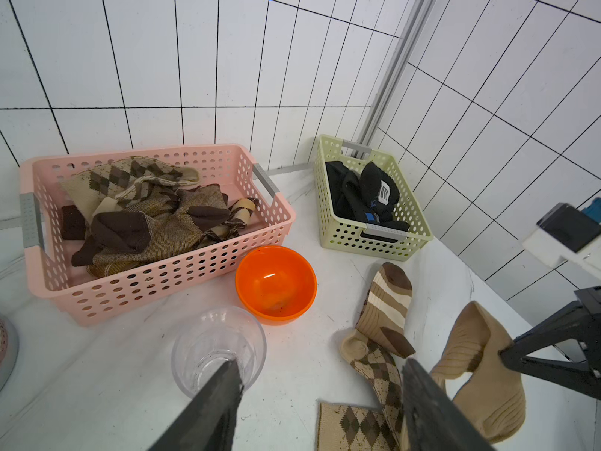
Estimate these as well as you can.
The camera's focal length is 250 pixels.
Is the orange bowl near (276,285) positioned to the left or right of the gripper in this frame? left
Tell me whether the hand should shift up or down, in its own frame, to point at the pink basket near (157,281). down
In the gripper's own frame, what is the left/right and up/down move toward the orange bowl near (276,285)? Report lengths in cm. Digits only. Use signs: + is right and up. [-5, -16]
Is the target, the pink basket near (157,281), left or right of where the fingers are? left
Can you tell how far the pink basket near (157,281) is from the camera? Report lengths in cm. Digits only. 30
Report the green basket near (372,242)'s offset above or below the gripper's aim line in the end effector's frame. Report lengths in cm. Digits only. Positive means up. -15
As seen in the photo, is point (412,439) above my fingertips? no
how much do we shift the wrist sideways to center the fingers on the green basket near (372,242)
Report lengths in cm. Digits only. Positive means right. +12
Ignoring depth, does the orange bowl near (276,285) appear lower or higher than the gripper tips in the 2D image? higher
